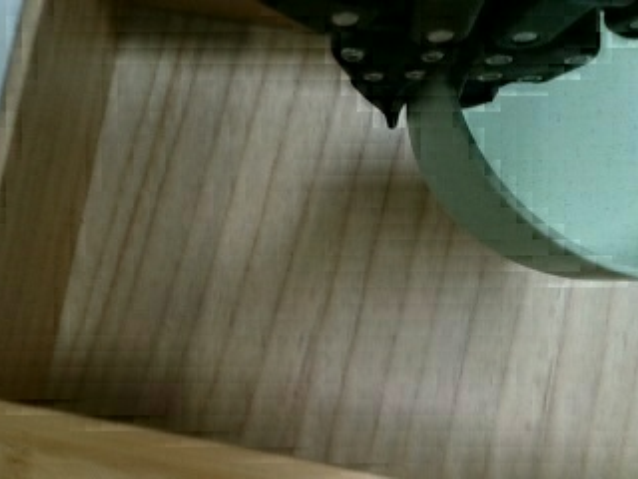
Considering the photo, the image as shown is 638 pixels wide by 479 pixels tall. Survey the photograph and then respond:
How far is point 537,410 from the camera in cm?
31.2

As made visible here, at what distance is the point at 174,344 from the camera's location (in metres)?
0.318

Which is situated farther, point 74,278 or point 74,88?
point 74,278

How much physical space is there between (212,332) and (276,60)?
0.148m

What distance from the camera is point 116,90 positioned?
32.9 cm

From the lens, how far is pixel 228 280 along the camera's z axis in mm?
321

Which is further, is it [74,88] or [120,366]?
[120,366]

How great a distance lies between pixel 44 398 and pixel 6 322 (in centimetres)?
6.7

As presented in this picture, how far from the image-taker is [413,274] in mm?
319

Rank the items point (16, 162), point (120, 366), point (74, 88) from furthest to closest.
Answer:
point (120, 366) > point (74, 88) > point (16, 162)

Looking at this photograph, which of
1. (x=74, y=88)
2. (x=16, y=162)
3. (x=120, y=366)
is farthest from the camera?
(x=120, y=366)

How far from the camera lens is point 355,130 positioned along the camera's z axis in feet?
1.068

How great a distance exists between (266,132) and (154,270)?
0.094m

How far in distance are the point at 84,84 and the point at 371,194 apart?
154mm

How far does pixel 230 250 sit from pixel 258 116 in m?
0.073

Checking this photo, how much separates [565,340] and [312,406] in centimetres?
13.1

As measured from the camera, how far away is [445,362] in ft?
1.034

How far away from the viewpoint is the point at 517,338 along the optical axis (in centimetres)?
31.5

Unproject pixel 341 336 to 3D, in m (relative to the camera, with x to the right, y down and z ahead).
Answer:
(0.012, 0.050, 0.318)

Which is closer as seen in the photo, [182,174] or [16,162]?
[16,162]

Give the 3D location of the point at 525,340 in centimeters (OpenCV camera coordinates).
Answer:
(10.3, 5.0, 31.4)

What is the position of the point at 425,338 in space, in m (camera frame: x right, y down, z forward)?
(0.054, 0.050, 0.316)

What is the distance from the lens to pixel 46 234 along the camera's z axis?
0.286m
